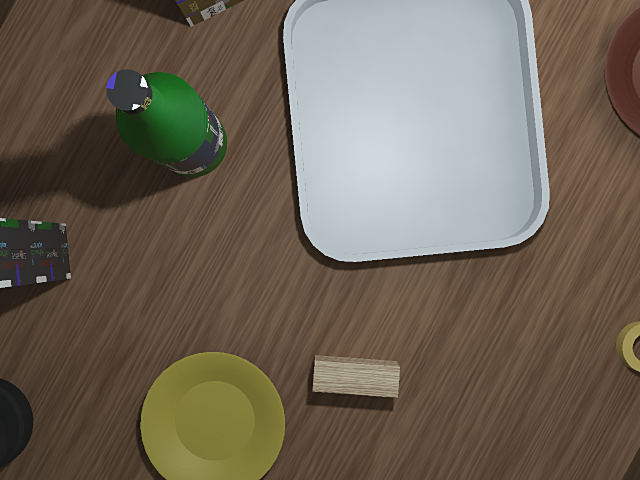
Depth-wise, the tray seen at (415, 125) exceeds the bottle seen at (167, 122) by 23 cm.
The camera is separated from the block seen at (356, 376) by 84 cm.
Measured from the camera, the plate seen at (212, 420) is 88 cm away.
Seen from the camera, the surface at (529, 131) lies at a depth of 87 cm.
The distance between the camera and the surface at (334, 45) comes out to 88 cm.
